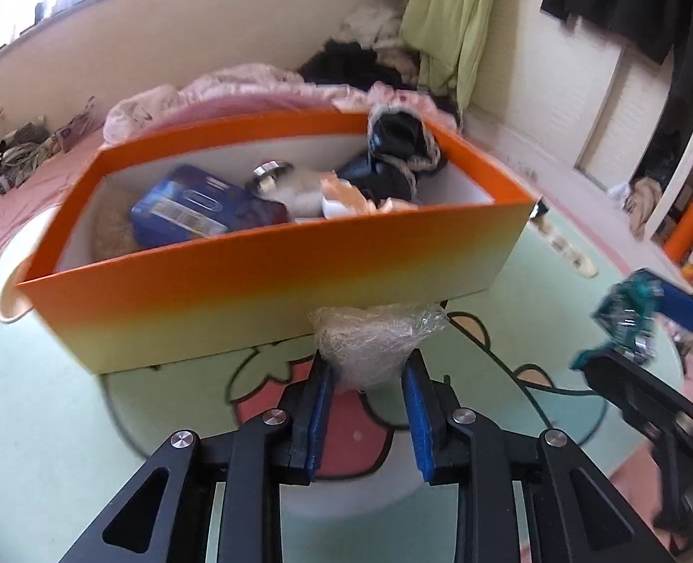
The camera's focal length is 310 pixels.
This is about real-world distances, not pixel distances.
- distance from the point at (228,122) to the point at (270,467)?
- It's about 7.4 inches.
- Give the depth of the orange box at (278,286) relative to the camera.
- I'd say 4.3 inches.
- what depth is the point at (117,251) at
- Roughly 5.2 inches.
